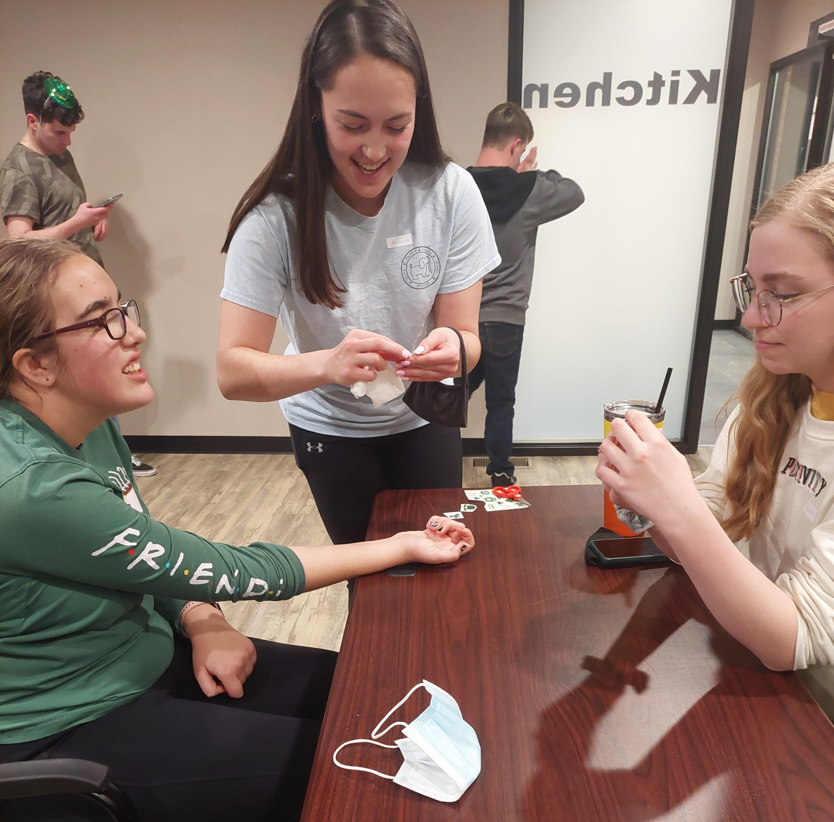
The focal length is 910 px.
(1) Check which of the blue surgical face mask at (431, 748) and the black smartphone on table at (623, 552) is farther from the camera. Reply in plain English.
Solution: Of the blue surgical face mask at (431, 748) and the black smartphone on table at (623, 552), the one with the larger depth is the black smartphone on table.
(2) distance from camera to the black eyeglasses at (105, 322)? Reply in plain English.
Solution: Looking through the camera, the black eyeglasses at (105, 322) are about 1.19 metres away.
(3) Checking: how far is the surface at (367, 461) from my camera right now? Reply in plain English.
Solution: By my estimate, the surface at (367, 461) is 1.54 metres from the camera.
(4) Range to the surface at (264, 695)? Reply in plain English.
Solution: The z-distance from the camera to the surface at (264, 695) is 1.25 metres.
(5) Which is farther out, the surface at (302, 325) or the surface at (94, 321)? Reply in plain English.
Solution: Between the surface at (302, 325) and the surface at (94, 321), the more distant from the lens is the surface at (302, 325).
(6) How far apart are the surface at (302, 325) and the black eyeglasses at (105, 322) in real space, point to point? Reply in plain English.
Solution: The segment joining the surface at (302, 325) and the black eyeglasses at (105, 322) has a length of 0.38 metres.
(7) Find the real distance, not the image one, between the surface at (264, 695) and the black smartphone on table at (623, 552). Reply in plain English.
Solution: The distance of the surface at (264, 695) from the black smartphone on table at (623, 552) is about 0.53 metres.
